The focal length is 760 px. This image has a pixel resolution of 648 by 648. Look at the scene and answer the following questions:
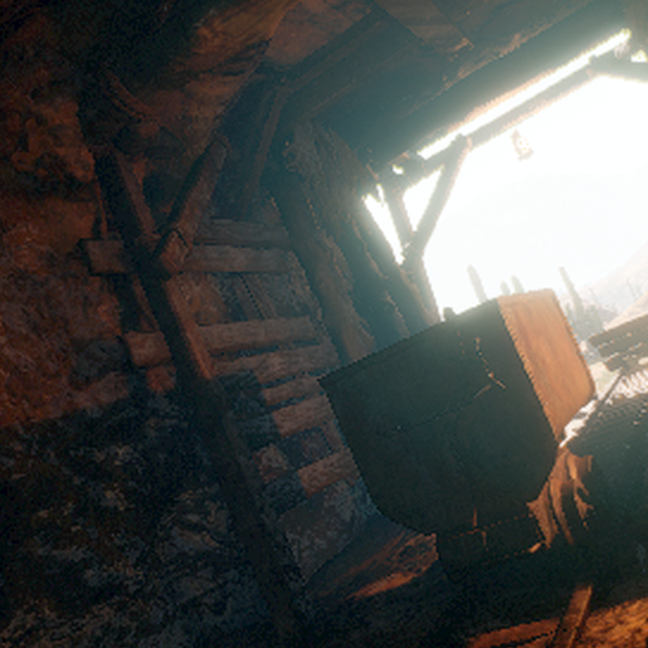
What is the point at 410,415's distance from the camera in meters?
3.75

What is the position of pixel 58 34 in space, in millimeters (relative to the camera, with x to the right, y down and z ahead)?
(-1719, -1846, 5082)

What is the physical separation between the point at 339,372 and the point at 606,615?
1.66 m

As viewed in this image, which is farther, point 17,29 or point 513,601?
point 17,29

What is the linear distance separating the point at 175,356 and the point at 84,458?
0.94 m

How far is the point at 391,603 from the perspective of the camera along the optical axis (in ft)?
16.4

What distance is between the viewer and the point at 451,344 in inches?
140

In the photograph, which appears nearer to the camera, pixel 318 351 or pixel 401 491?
pixel 401 491

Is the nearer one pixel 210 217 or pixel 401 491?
pixel 401 491

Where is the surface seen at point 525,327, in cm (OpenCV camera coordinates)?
(101, 4, 382)

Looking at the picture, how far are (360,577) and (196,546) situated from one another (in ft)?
4.53

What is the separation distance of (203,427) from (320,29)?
3535 mm

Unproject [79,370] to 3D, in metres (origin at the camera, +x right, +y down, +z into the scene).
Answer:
(-1.69, 0.35, 5.27)

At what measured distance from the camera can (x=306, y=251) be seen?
7782 mm

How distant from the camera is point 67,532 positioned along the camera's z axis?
4803mm

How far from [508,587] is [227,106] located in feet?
15.9

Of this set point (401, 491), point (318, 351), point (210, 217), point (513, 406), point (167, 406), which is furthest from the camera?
point (318, 351)

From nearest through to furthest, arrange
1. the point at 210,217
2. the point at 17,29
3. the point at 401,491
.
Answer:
the point at 401,491
the point at 17,29
the point at 210,217

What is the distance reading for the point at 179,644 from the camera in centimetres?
535

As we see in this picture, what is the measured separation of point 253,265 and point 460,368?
3.75 metres

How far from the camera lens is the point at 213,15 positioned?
185 inches

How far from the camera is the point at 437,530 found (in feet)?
12.2

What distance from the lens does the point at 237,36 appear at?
4.82m
